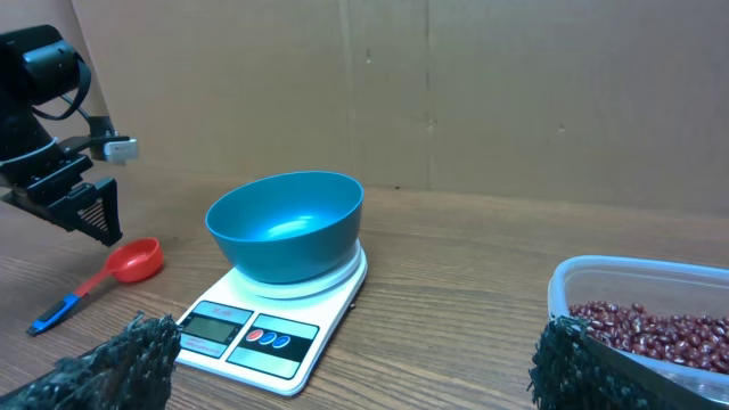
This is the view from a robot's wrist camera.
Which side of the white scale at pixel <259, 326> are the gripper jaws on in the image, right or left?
Right.

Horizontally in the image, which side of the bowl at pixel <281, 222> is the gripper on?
Right.

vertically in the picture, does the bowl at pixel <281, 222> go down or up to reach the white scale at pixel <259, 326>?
Down.

